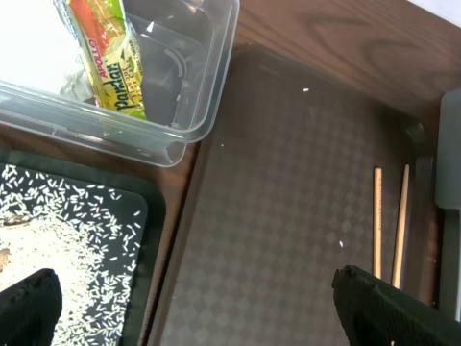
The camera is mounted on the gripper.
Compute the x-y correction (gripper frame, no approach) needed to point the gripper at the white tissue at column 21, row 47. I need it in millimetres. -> Shift 153 mm left and 52 mm up.
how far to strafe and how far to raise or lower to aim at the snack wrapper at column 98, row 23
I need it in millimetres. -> You'd go 81 mm left and 71 mm up.
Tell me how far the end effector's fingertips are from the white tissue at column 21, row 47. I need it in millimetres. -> I'd put it at 274 mm.
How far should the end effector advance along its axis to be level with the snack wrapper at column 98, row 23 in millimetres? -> Close to 216 mm.
